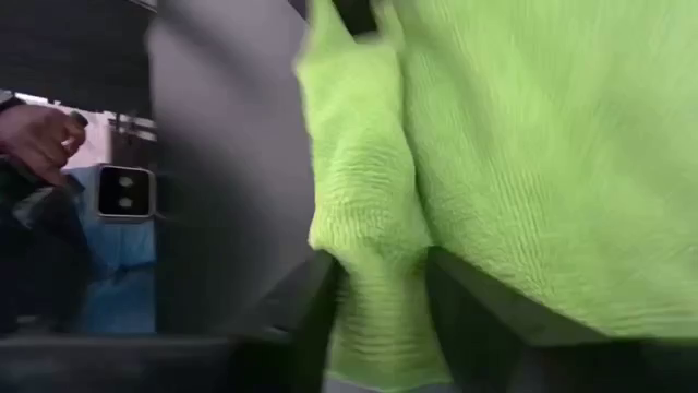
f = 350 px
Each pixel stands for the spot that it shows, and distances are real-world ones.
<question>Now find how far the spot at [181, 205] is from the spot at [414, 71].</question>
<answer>22.8 centimetres</answer>
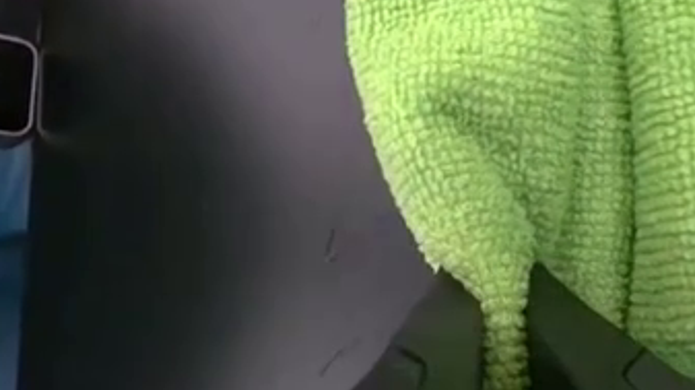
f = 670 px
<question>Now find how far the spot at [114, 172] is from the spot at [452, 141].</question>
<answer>19.5 centimetres</answer>
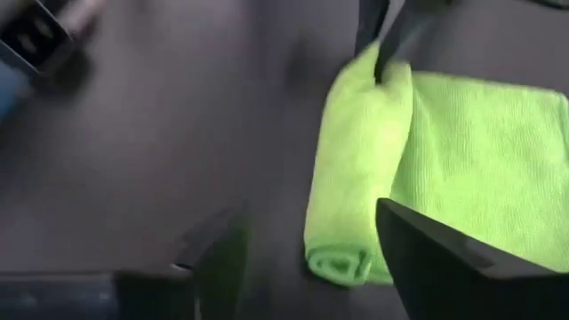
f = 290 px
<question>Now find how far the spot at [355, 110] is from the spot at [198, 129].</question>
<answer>11.5 centimetres</answer>
